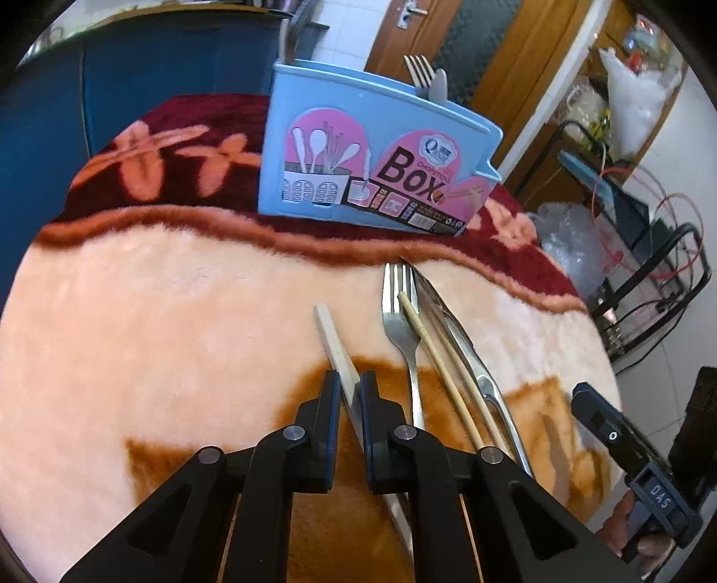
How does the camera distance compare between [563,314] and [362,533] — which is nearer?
[362,533]

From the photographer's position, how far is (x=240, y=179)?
197 mm

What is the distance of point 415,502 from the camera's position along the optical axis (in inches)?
2.07

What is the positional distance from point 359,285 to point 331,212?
6.4cm

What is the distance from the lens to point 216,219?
161mm

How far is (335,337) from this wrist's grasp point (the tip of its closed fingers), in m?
0.023

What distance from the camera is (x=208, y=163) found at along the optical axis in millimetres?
197

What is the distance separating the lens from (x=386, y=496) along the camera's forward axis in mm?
102

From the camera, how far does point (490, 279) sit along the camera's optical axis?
214 millimetres

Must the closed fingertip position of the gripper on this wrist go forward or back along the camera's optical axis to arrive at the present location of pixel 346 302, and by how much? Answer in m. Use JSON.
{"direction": "forward", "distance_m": 0.026}

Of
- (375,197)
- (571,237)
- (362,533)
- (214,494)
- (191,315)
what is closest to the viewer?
(214,494)

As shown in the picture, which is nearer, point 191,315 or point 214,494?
point 214,494

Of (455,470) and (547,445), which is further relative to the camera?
(547,445)

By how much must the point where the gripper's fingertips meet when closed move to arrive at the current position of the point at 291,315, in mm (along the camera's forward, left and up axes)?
(12, 32, 30)

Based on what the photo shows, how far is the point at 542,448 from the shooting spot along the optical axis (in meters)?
0.138

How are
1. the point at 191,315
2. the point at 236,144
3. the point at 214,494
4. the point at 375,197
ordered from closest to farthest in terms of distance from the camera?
the point at 214,494 < the point at 191,315 < the point at 375,197 < the point at 236,144

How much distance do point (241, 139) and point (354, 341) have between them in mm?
241

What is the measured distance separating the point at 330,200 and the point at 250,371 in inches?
4.91

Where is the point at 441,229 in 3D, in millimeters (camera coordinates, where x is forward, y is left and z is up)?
(230, -79, 68)

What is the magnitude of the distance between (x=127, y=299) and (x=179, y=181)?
0.392ft

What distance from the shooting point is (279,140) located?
141 mm

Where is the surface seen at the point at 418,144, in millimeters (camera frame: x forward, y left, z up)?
(152, -42, 104)

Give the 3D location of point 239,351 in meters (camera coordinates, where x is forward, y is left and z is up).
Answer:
(0.123, 0.054, -0.021)

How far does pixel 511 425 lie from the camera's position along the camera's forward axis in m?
0.133

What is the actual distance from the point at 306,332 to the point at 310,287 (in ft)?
0.093

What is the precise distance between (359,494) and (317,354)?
0.234ft

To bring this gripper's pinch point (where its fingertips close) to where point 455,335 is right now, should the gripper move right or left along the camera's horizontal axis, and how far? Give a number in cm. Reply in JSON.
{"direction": "right", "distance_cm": 6.2}
